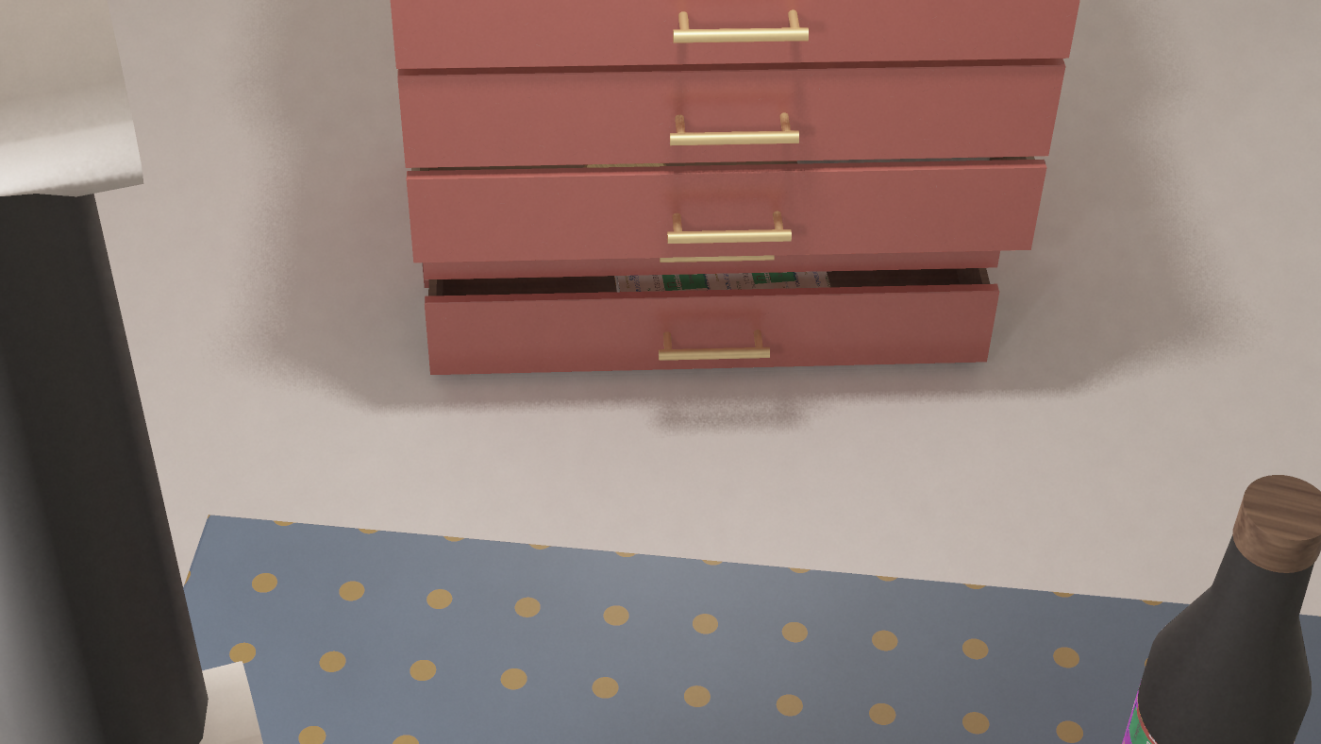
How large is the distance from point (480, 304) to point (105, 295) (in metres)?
1.501

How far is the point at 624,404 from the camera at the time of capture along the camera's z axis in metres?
2.130

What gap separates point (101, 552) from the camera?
59.5 centimetres

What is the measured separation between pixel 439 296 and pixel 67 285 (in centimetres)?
152.3

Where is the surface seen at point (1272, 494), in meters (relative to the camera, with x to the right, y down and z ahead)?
(0.210, 0.042, 0.707)

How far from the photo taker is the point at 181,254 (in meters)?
2.284

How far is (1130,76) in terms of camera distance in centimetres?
255.1

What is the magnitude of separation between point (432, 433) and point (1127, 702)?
1.251m

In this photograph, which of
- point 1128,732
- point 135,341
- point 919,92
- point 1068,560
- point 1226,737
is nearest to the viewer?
point 1226,737

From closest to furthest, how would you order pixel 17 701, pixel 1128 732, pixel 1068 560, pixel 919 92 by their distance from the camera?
pixel 17 701 → pixel 1128 732 → pixel 919 92 → pixel 1068 560

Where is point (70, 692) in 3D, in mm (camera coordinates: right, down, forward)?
(-175, 95, 611)

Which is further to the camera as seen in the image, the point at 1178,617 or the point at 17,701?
the point at 1178,617

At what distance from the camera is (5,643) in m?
0.603

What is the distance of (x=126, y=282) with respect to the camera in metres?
2.249

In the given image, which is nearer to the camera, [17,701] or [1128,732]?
[17,701]

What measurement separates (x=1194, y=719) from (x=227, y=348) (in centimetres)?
157.7

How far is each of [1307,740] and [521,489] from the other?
1.207 meters

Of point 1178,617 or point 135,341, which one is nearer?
point 1178,617

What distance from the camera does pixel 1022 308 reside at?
2246 mm

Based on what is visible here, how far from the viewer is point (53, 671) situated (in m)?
0.606

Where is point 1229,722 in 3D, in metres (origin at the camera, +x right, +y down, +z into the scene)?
(0.206, 0.127, 0.745)

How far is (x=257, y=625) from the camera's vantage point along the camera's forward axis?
3.118 ft

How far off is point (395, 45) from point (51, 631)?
1.207 meters
